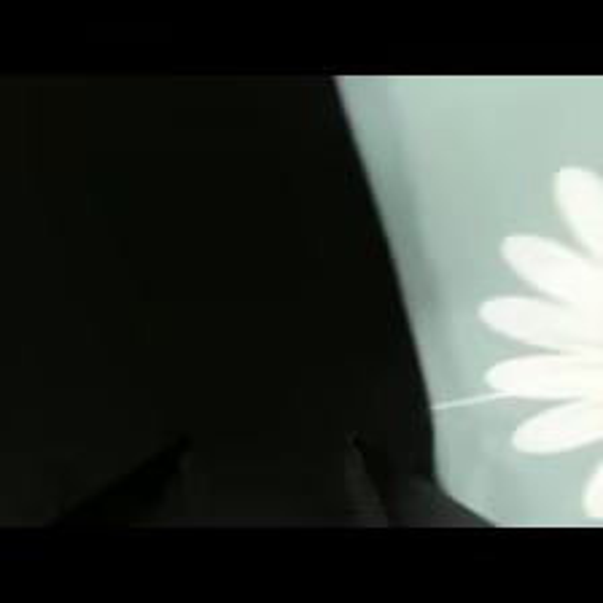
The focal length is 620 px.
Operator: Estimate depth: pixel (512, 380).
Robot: 7.8 in.
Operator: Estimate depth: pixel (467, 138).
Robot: 7.2 in.
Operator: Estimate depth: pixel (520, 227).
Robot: 7.2 in.
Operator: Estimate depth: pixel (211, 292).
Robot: 8.2 in.
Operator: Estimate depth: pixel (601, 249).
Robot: 6.9 in.
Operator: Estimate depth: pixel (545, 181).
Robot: 6.9 in.
